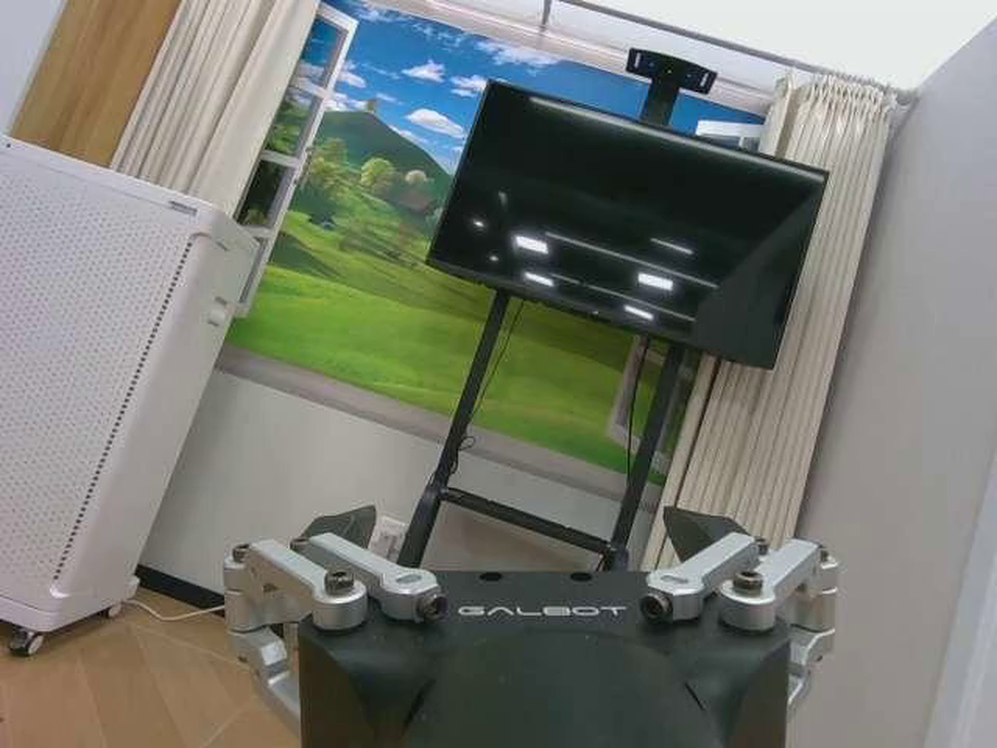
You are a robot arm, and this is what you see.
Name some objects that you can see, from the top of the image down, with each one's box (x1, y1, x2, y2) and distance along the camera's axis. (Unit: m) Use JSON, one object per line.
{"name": "landscape wall mural", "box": [229, 0, 646, 472], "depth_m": 1.898}
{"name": "beige curtain", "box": [112, 0, 318, 213], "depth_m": 1.802}
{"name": "metal curtain rod", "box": [368, 0, 771, 111], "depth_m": 1.950}
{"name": "black video conference camera", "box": [626, 48, 717, 126], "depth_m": 1.732}
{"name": "beige curtain", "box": [642, 76, 896, 569], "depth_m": 1.665}
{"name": "black flat-screen TV", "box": [427, 83, 827, 368], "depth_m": 1.628}
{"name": "white perforated cabinet", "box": [0, 139, 257, 631], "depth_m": 1.360}
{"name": "black TV stand", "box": [399, 290, 685, 569], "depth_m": 1.490}

